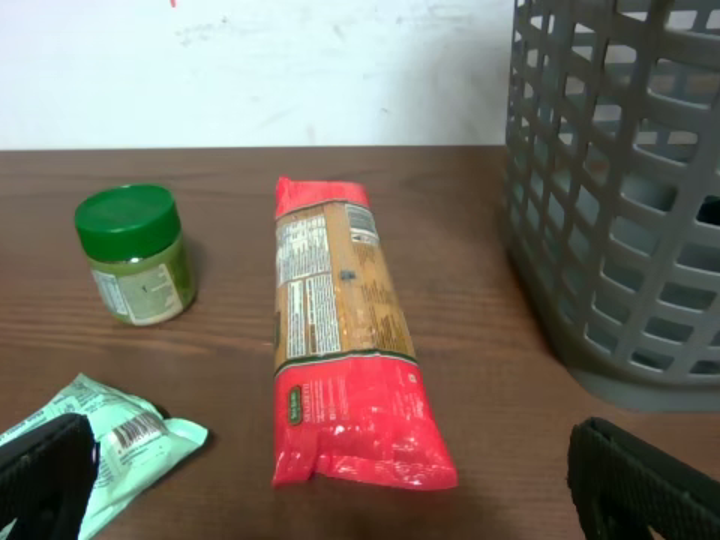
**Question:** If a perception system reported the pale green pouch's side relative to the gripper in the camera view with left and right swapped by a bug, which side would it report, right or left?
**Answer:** Right.

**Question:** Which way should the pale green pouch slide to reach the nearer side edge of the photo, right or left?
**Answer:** Left.

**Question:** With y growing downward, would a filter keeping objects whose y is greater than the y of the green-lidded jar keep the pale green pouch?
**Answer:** Yes.

